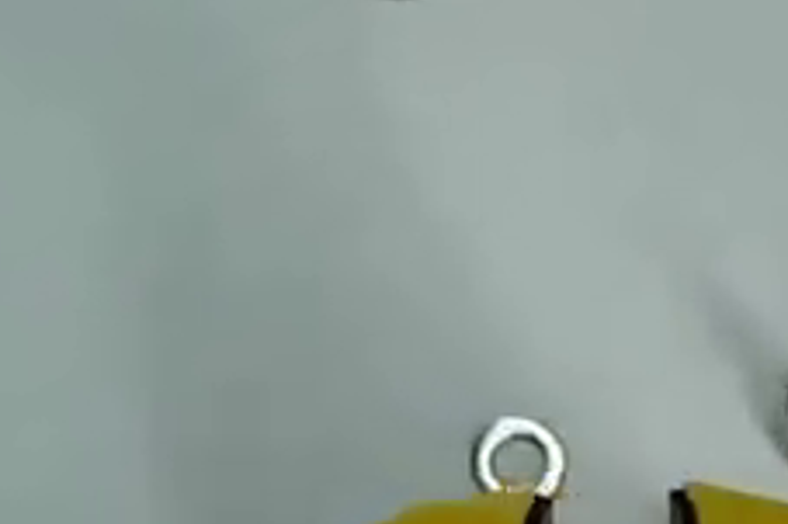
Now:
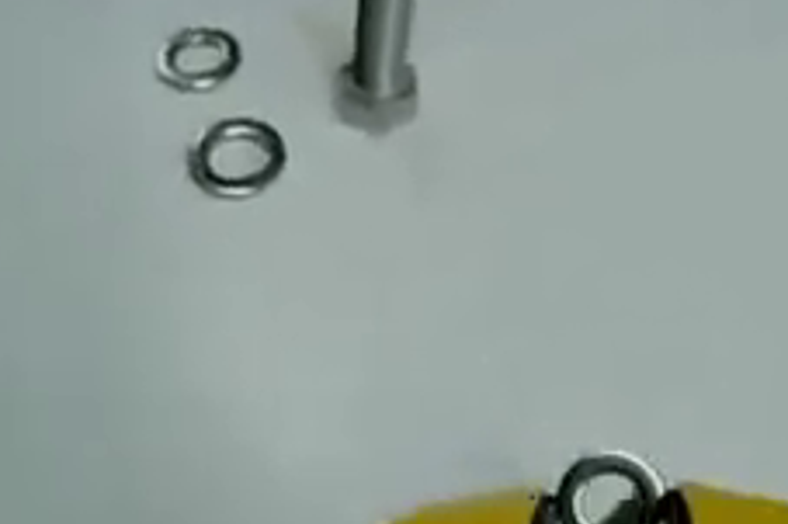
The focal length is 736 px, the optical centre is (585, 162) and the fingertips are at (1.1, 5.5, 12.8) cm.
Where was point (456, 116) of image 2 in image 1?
out of view
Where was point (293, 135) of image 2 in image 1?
out of view
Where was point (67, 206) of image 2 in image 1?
[218, 26]
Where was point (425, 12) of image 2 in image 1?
out of view
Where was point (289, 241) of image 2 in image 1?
[472, 37]
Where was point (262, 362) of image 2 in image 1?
[434, 172]
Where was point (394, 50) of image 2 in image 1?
out of view
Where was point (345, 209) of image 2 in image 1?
[533, 2]
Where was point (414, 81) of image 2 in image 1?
out of view
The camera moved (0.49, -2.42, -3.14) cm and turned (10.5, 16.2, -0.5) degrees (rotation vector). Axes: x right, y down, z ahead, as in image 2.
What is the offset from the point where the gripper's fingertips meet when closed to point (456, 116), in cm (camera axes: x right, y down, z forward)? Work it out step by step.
Same point in image 1: out of view, so can't triangulate
Depth by eye ~ 27.9 cm
Right of the camera = (x - centre x) * depth / focal length = (456 - 585) * 27.9 / 736 = -4.9 cm
Down from the camera = (y - centre y) * depth / focal length = (116 - 162) * 27.9 / 736 = -1.7 cm
From the fingertips = (right, down, depth) - fingertips = (-4.9, -1.7, 27.9) - (1.1, 5.5, 12.8) = (-6.0, -7.2, 15.1) cm
Is that point where the fingertips would close? no
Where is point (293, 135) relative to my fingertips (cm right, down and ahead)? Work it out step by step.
Same point in image 1: out of view, so can't triangulate
Depth by eye ~ 25.2 cm
Right of the camera ~ -10.6 cm
Down from the camera ~ -1.0 cm
From the fingertips = (right, down, depth) - fingertips = (-10.6, -1.0, 25.2) - (1.1, 5.5, 12.8) = (-11.7, -6.5, 12.4) cm
Is that point where the fingertips would close? no
